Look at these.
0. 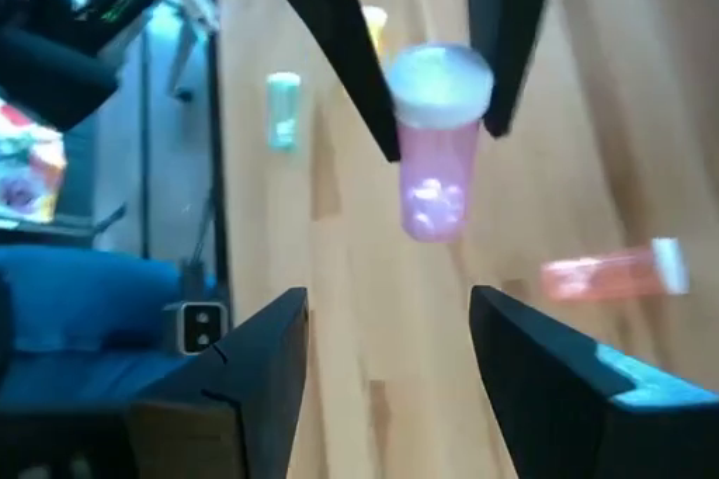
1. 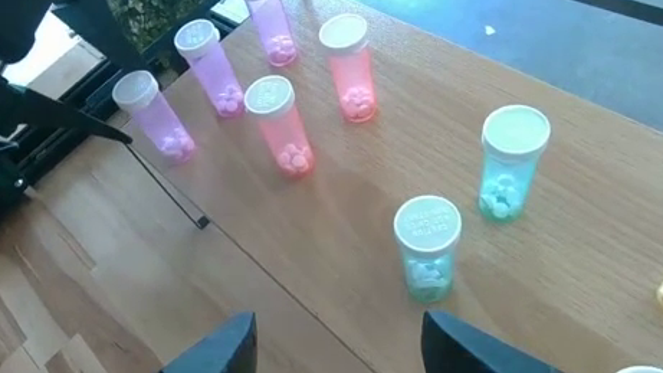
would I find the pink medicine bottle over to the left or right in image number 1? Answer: left
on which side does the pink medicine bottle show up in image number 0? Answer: right
